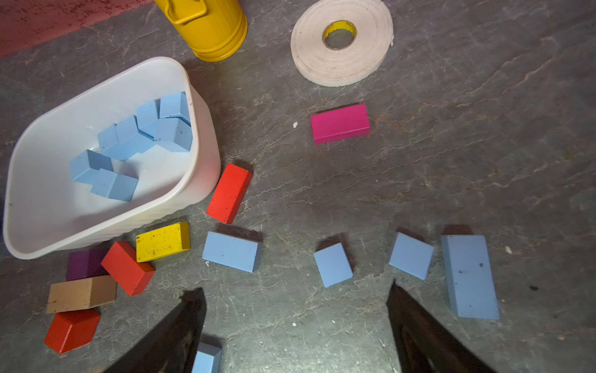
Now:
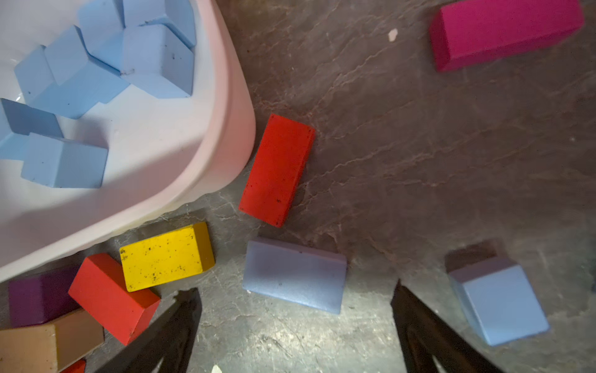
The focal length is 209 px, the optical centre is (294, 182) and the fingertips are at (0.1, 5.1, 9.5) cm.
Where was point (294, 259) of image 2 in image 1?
[231, 241]
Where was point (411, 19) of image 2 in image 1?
[304, 117]
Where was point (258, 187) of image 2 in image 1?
[217, 201]
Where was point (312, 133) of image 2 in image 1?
[250, 173]
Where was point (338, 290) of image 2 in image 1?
[252, 258]
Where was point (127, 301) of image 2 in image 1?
[135, 267]
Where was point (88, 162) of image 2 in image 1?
[126, 185]
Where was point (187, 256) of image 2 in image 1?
[174, 239]
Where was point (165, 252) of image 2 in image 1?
[162, 238]
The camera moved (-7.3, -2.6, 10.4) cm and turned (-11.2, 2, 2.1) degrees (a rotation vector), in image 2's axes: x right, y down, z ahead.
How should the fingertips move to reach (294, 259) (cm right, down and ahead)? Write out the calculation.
Same point in image 1: (231, 241)
Lens distortion: small
Without the rotation = (231, 241) rotated by (11.2, -2, -2.1) degrees = (227, 201)
Disparity in x = 227 - 294 = -67 px
Pixels from centre = 227 - 294 = -67 px
Depth = (focal length · move right - pixels from centre · move ahead) / disparity = (209 · (-7.3) - (-67) · 10.4) / (-67) = (-1525.7 - (-696.8)) / (-67) = -828.9 / (-67) = 12.4 cm
Right of the camera ≈ 0.0 cm
Down from the camera ≈ 4.3 cm
Offset = (right, down, depth) - fingertips = (0.0, 4.3, 12.4) - (0.1, 5.1, 9.5) = (-0.1, -0.8, 2.9) cm
Between the fingers? no
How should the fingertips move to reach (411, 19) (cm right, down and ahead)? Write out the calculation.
Same point in image 1: (304, 117)
Lens distortion: small
Without the rotation = (304, 117) rotated by (11.2, -2, -2.1) degrees = (294, 69)
Disparity in x = 294 - 411 = -117 px
Pixels from centre = 294 - 294 = 0 px
Depth = (focal length · move right - pixels from centre · move ahead) / disparity = (209 · (-7.3) - 0 · 10.4) / (-117) = (-1525.7 - 0) / (-117) = -1525.7 / (-117) = 13.0 cm
Right of the camera ≈ 7.3 cm
Down from the camera ≈ -9.4 cm
Offset = (right, down, depth) - fingertips = (7.3, -9.4, 13.0) - (0.1, 5.1, 9.5) = (7.2, -14.5, 3.5) cm
Between the fingers? no
